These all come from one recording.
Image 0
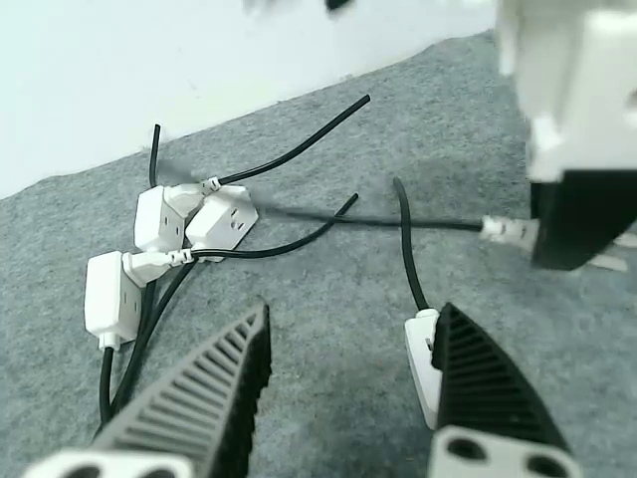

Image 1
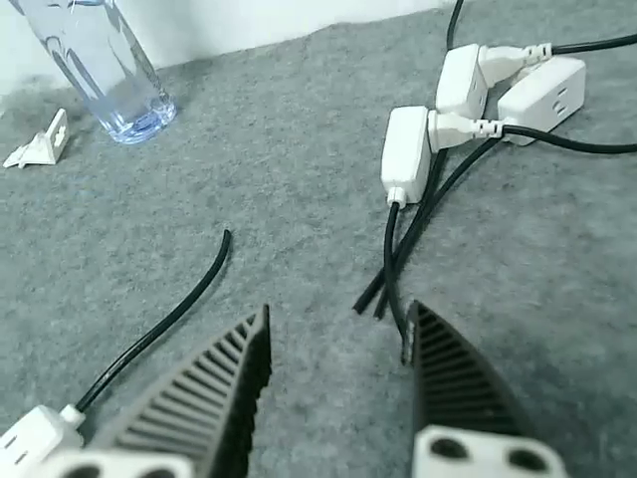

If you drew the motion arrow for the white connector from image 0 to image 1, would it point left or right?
right

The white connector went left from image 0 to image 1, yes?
no

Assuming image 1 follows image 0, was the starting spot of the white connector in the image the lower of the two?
yes

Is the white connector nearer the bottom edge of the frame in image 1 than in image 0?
no

